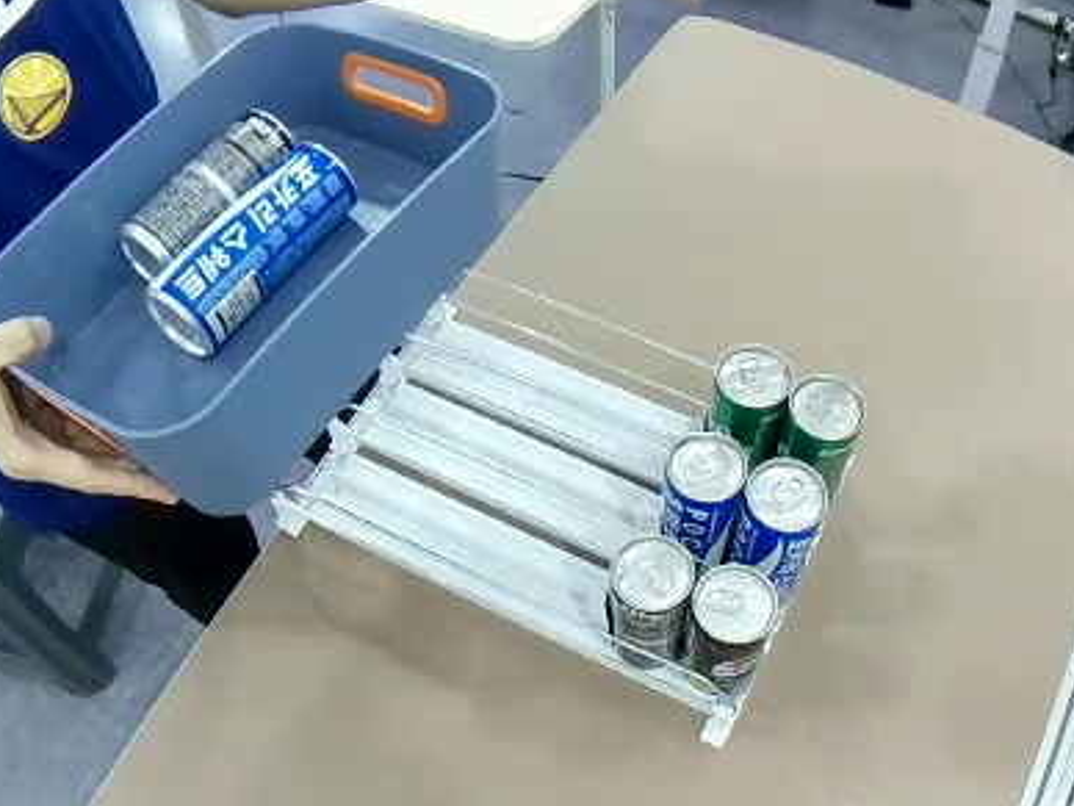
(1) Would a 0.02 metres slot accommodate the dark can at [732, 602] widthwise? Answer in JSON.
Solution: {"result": false}
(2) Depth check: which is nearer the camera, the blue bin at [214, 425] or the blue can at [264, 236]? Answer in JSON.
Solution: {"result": "blue bin"}
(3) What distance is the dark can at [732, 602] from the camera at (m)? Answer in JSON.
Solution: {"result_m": 0.593}
